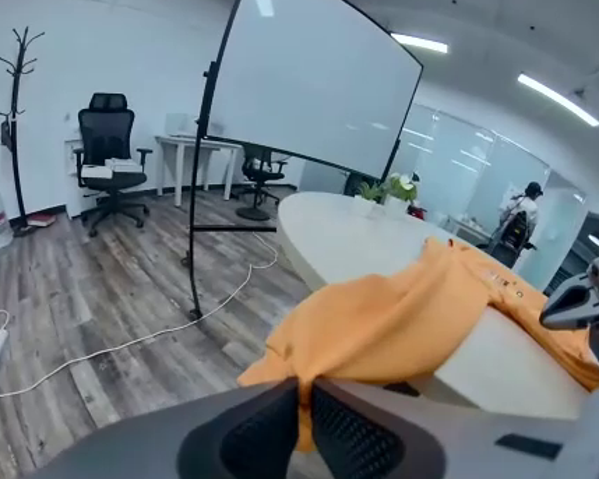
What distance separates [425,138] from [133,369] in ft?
15.112

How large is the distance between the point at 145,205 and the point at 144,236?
1.966 ft

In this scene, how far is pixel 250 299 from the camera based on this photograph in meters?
1.204

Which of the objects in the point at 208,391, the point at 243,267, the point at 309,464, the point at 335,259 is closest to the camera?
the point at 335,259

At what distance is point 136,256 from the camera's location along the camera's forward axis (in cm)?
126.6

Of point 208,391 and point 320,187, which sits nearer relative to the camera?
point 208,391

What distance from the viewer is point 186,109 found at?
7.232 feet

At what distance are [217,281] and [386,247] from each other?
1.162m

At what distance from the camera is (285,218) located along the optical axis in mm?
362

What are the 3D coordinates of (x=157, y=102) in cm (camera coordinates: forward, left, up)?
(193.4, 154.8, 157.3)

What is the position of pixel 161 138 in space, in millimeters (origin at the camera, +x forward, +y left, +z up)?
(2072, 1528, 1175)

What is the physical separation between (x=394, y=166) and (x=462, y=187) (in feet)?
4.164

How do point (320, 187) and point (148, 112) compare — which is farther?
point (320, 187)

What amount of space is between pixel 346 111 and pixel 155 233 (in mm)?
1680

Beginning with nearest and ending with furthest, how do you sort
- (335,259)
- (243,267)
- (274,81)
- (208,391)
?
(335,259), (208,391), (274,81), (243,267)

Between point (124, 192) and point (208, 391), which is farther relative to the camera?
point (124, 192)

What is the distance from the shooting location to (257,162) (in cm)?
323.4

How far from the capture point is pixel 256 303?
1.181m

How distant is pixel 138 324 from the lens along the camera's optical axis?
81.5 centimetres

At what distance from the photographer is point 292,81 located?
2.958 feet

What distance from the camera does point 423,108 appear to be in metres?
3.241

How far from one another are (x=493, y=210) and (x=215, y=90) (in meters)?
4.227

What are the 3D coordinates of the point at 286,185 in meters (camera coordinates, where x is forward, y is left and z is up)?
(4.658, 0.275, 1.207)
